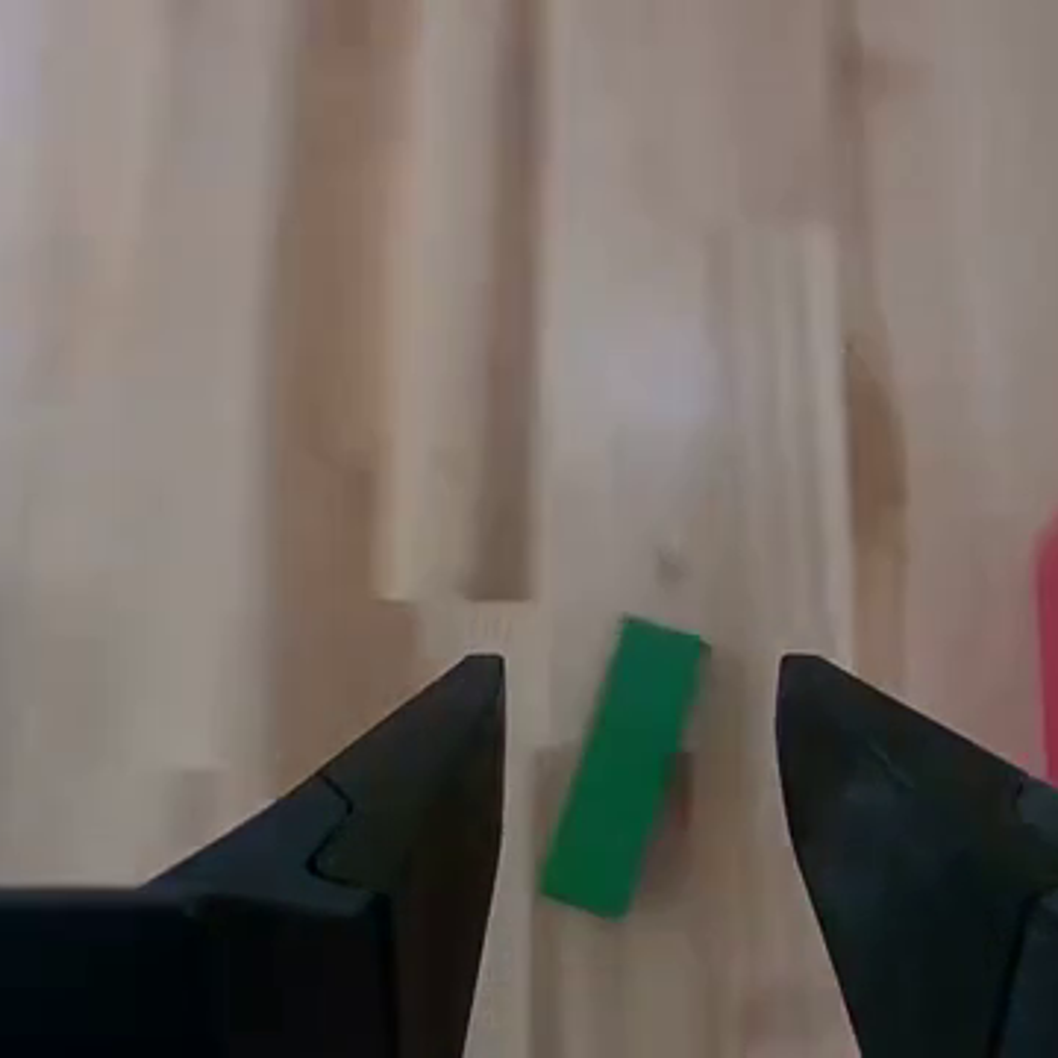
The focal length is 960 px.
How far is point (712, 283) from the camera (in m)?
0.287
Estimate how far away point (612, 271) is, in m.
0.290
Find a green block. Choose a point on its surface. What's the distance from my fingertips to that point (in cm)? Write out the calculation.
Where the fingertips would meet: pixel (652, 703), depth: about 11.0 cm
Green block: pixel (612, 806), depth: about 25.2 cm
Forward = object depth - fingertip depth = 25.2 - 11.0 = 14.2 cm
Right of the fingertips: about 0.3 cm
Down from the fingertips: about 5.3 cm
Total distance = sqrt(forward^2 + right^2 + down^2) = sqrt(14.2^2 + 0.3^2 + 5.3^2) = 15.2 cm
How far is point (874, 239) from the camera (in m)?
0.285
